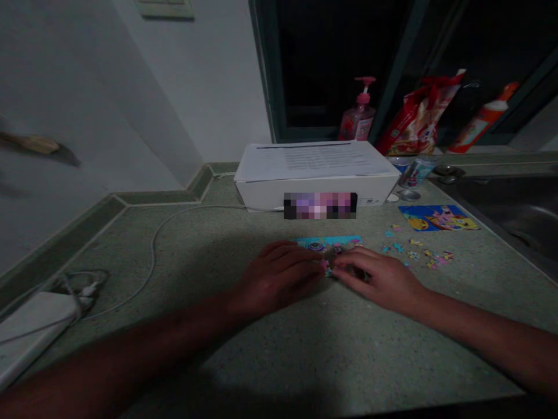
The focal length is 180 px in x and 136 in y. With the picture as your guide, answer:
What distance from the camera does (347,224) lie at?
397mm

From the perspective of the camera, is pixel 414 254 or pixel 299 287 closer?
pixel 299 287

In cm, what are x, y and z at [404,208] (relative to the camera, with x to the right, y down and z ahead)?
(31.7, -0.2, 41.4)

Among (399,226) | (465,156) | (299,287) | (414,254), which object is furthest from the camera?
(465,156)

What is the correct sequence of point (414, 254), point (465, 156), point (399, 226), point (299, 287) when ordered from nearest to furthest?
1. point (299, 287)
2. point (414, 254)
3. point (399, 226)
4. point (465, 156)

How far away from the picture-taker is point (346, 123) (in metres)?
0.494

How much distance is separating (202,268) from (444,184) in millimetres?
696

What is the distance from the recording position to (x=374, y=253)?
23.5 cm

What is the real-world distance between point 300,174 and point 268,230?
6.91 inches

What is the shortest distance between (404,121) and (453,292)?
21.91 inches

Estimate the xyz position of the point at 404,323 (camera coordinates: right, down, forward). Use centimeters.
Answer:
(18.0, 21.7, 23.6)

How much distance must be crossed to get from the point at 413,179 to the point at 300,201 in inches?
13.10

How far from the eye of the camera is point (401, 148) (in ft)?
1.667

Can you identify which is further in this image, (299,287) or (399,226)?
(399,226)

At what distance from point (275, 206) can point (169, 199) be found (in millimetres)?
287

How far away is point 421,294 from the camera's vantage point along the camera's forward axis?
0.203 metres

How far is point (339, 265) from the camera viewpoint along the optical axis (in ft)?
0.889

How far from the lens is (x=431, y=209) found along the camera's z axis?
1.322 feet

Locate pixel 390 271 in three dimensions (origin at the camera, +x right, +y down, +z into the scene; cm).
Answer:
(14.1, 10.4, 20.9)

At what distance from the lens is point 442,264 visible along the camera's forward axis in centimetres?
29.4

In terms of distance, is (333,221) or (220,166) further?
(220,166)

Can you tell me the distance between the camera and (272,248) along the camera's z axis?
267 mm

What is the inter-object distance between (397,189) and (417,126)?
246 mm
